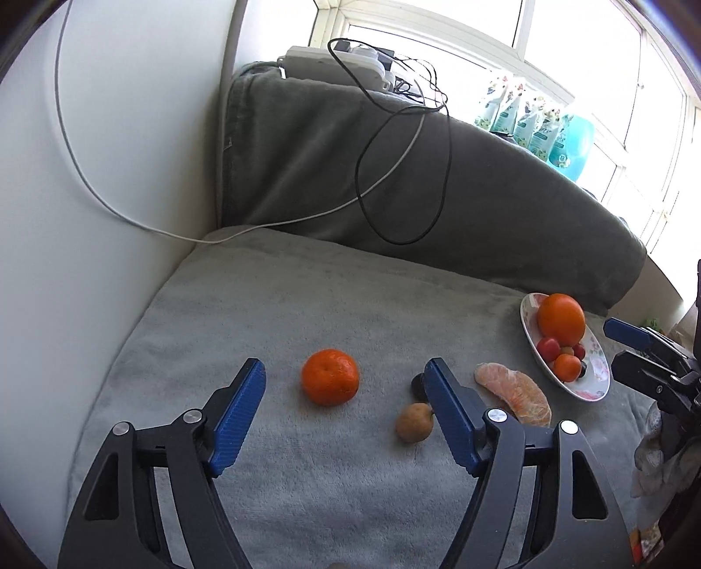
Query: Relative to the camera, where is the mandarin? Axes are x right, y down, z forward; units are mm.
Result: (-10, 60, 169)
